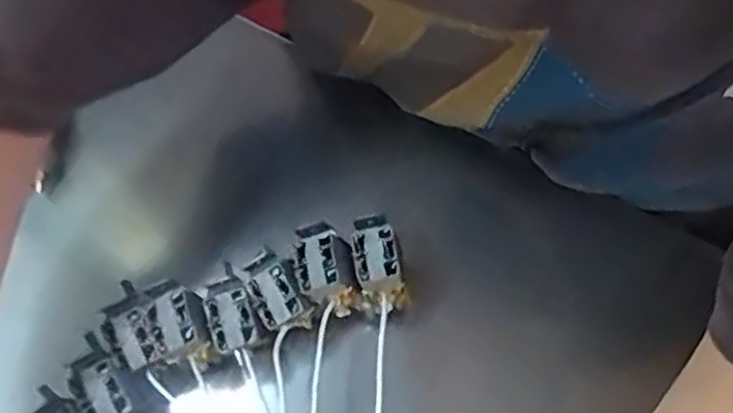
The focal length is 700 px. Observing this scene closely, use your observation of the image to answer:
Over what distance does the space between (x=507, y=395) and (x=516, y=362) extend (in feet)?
0.073

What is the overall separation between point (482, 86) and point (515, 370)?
0.201 meters

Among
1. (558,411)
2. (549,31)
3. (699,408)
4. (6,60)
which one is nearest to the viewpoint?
(6,60)

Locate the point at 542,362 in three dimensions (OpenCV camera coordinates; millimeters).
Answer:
(117, 104, 467)

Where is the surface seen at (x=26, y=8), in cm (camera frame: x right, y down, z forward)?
(-12.4, -7.2, 25.6)

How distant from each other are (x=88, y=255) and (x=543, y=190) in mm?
306

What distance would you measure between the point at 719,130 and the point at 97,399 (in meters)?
0.317

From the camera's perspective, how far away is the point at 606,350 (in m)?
0.467

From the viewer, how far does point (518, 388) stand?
1.517ft

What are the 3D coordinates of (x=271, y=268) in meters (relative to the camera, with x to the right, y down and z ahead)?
(-0.051, 0.033, 0.373)

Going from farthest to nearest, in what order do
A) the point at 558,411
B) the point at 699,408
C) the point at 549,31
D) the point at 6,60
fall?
the point at 558,411
the point at 699,408
the point at 549,31
the point at 6,60

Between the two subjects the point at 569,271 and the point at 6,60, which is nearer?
the point at 6,60

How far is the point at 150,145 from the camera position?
1.541 ft

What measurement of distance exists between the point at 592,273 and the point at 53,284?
352mm

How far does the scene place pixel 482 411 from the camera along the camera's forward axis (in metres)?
0.456

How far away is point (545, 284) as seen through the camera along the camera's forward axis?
47.8cm

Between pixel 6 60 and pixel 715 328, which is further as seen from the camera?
pixel 715 328

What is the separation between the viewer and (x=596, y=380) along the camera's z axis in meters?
0.461

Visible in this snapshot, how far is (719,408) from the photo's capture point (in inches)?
13.14

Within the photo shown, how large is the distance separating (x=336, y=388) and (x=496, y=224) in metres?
0.160

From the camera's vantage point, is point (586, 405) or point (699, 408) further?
point (586, 405)

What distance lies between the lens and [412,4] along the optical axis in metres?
0.313

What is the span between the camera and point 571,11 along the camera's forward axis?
28.3 cm
